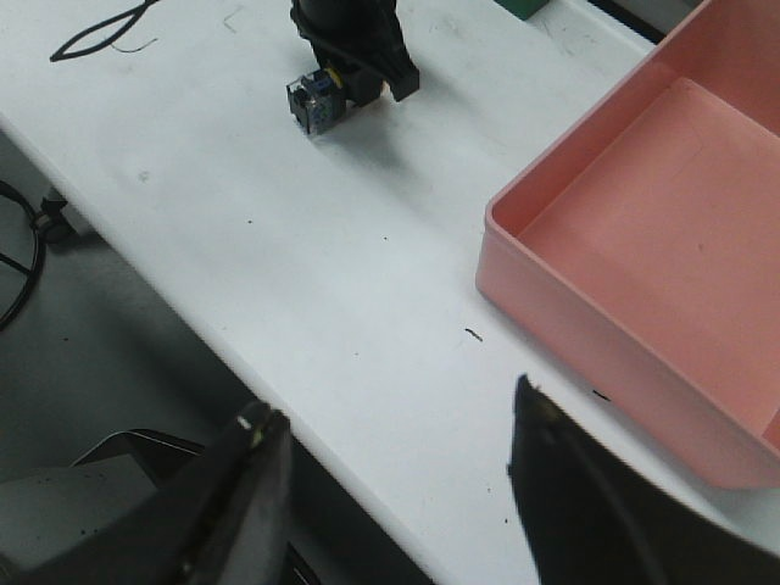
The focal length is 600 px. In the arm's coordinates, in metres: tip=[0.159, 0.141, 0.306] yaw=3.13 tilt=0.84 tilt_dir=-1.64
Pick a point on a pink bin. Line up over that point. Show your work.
Pink bin: at (631, 244)
Spot straight below the gripper: (372, 544)
Offset right in the picture ≈ 0.204 m
Offset up in the picture ≈ 0.211 m
Picture right, in the arm's axes = (cos(yaw), sin(yaw)) = (cos(3.13), sin(3.13)) = (-1.000, 0.012)
Picture up, in the arm's axes = (-sin(yaw), cos(yaw)) = (-0.012, -1.000)
Move = offset right × picture right + offset up × picture up = 0.204 × (-1.000, 0.012) + 0.211 × (-0.012, -1.000) = (-0.207, -0.209) m
Target = tip + move = (0.159, 0.141) + (-0.207, -0.209) = (-0.048, -0.068) m
Length of the move = √((-0.207)² + (-0.209)²) = 0.294 m
Lined up to begin with (within 0.02 m)? 0.294 ≥ 0.02, so no
